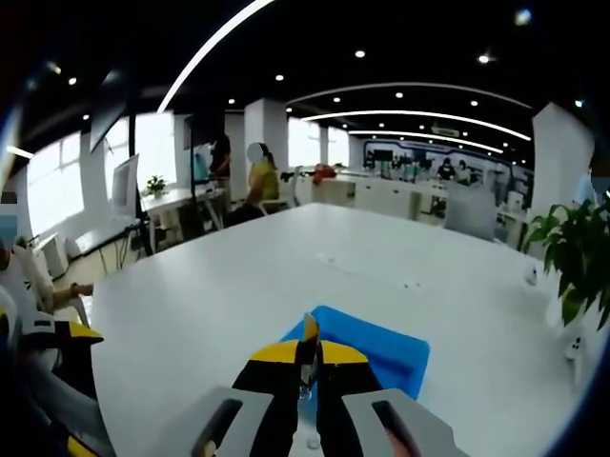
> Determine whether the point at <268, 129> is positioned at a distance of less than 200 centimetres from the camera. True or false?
False
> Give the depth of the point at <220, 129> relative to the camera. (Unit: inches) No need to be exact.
About 54 inches
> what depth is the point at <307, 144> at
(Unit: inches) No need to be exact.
About 205 inches
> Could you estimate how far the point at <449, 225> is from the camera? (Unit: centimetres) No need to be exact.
About 122 centimetres
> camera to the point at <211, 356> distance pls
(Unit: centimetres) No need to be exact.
About 24 centimetres
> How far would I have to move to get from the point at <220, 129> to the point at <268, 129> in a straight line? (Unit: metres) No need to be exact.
About 2.65 metres
